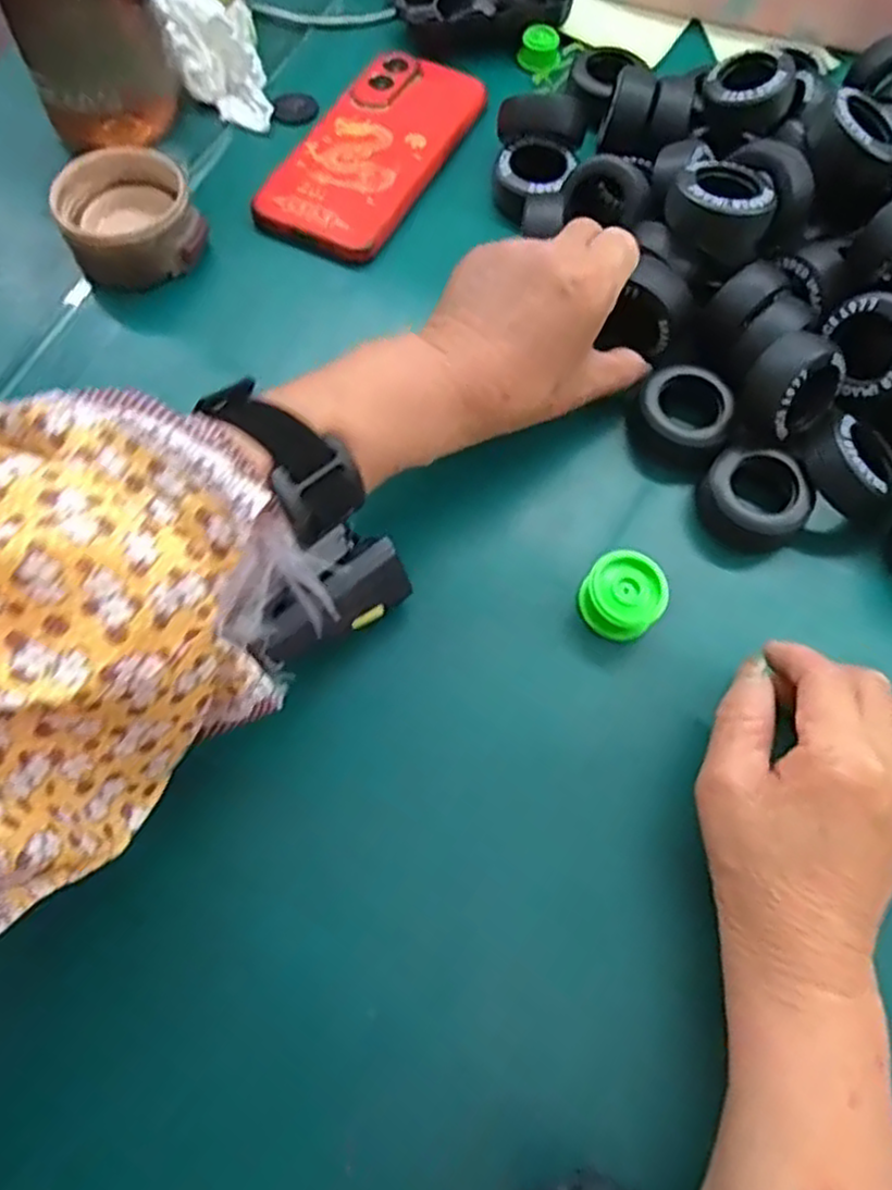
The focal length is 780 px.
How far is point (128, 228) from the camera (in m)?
0.393
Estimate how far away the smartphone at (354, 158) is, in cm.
45.5
